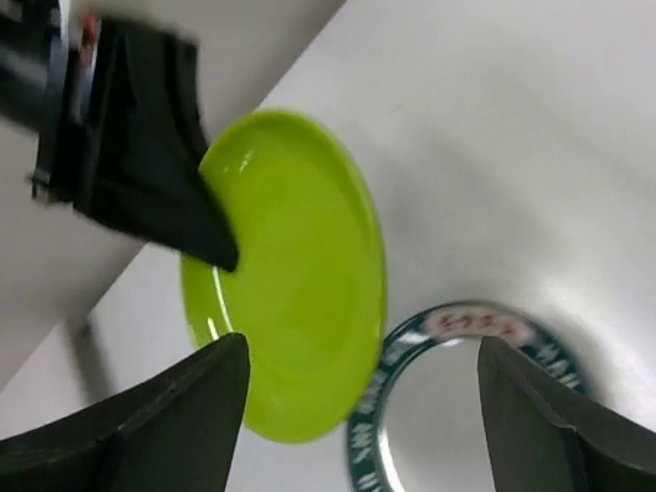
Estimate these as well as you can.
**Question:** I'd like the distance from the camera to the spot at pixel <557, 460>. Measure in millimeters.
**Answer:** Roughly 75 mm.

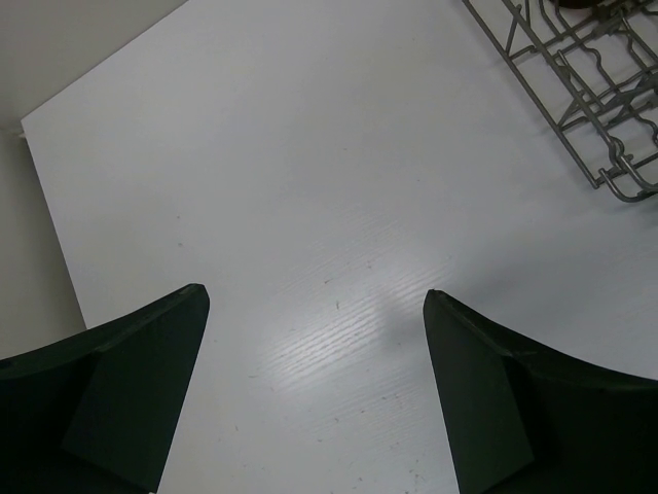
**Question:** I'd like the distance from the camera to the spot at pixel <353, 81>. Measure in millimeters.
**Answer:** Roughly 430 mm.

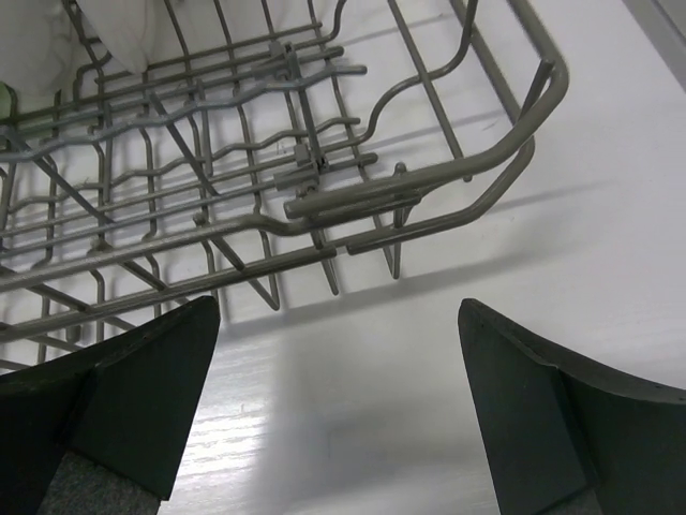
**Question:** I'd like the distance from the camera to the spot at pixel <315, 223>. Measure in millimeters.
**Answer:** Roughly 127 mm.

